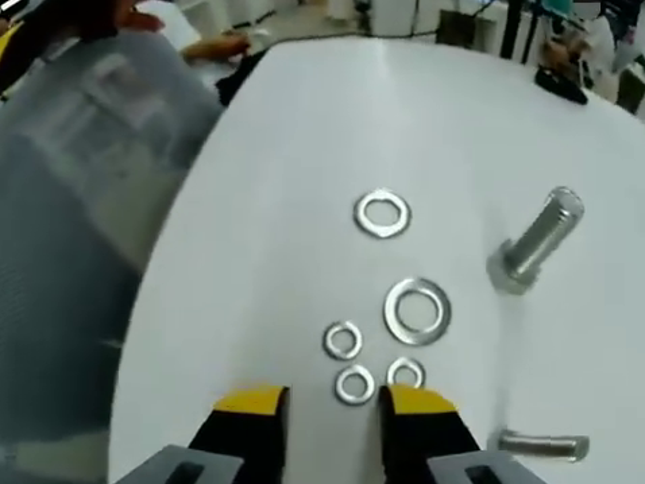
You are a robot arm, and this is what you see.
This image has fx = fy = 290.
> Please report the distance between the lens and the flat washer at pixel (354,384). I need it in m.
About 0.120 m.
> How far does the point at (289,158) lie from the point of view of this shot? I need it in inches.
About 8.2 in.
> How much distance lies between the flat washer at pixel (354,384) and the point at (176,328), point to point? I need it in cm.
About 10.2 cm.
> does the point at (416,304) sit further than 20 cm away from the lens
No.
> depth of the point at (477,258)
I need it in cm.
About 15.0 cm.
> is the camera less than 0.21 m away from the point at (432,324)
Yes.
